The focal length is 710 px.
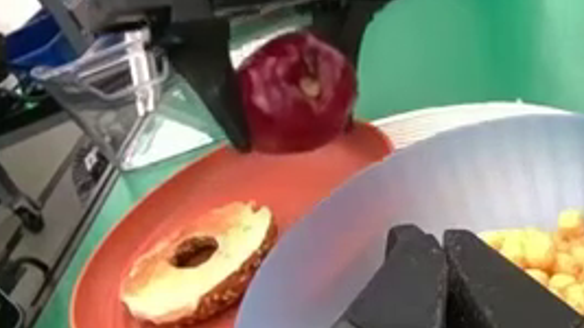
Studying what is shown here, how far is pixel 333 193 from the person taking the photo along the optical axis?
12.34 inches

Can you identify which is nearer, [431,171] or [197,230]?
[431,171]

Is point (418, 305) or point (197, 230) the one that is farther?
point (197, 230)

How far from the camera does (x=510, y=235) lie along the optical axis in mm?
294

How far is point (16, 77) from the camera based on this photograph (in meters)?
0.964

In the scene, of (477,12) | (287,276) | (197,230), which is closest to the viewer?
(287,276)

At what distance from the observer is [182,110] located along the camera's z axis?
660 mm

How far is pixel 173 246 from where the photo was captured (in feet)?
1.445

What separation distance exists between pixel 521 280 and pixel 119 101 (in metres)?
0.604

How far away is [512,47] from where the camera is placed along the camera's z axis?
518mm

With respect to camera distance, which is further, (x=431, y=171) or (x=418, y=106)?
(x=418, y=106)

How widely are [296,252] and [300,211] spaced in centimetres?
15.0

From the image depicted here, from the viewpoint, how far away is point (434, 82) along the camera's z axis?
530mm

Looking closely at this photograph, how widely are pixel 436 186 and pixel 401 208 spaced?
0.061 ft

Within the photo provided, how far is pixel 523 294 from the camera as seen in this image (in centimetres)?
8.0

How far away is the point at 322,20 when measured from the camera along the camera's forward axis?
42.2cm

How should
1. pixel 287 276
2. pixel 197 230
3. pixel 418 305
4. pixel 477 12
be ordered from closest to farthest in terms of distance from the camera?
pixel 418 305, pixel 287 276, pixel 197 230, pixel 477 12

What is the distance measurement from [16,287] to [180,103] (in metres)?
0.223

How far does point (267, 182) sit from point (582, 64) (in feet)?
0.729

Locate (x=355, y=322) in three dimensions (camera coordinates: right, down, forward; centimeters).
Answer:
(0.7, 1.7, 7.5)

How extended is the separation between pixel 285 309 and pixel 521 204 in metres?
0.112

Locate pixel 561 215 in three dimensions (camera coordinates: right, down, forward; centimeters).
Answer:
(11.4, 2.2, 29.2)

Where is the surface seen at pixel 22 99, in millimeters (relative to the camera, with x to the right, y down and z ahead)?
(-343, -84, 967)
